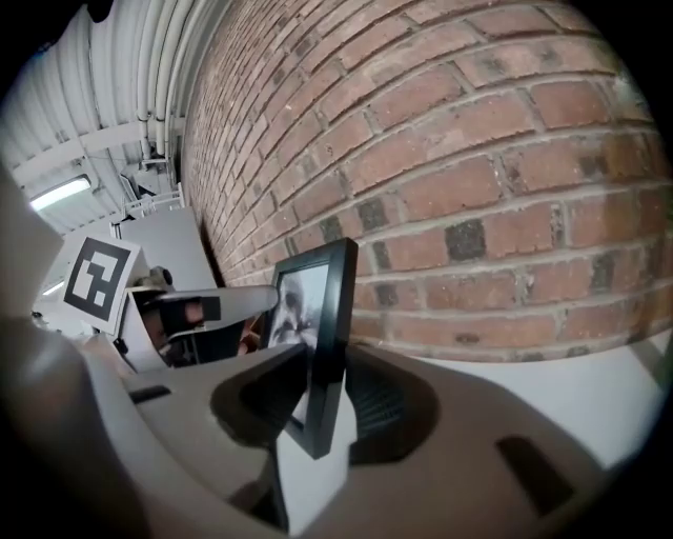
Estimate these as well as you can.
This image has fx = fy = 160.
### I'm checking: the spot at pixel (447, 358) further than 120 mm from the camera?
yep

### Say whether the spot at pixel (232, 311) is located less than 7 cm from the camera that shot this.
nope

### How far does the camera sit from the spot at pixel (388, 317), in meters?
about 0.234 m

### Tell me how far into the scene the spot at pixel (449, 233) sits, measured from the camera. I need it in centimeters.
about 14.7 cm

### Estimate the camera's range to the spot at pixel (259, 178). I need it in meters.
about 0.332 m

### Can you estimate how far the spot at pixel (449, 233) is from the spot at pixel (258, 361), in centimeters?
about 20.2 cm

